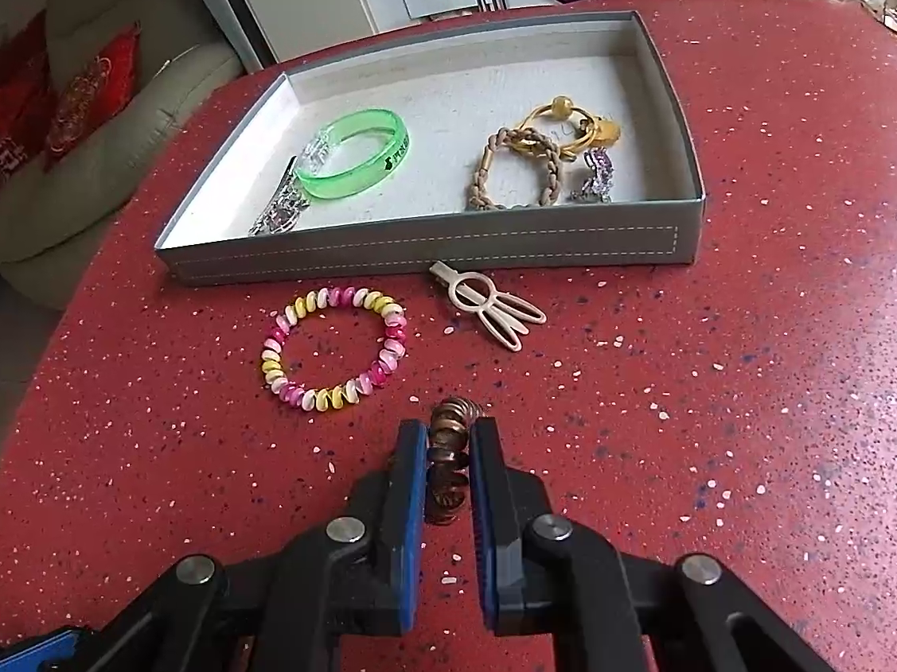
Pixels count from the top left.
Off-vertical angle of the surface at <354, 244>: 1 degree
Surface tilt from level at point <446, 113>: 1 degree
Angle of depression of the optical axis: 53 degrees
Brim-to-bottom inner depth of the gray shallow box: 1.2 inches
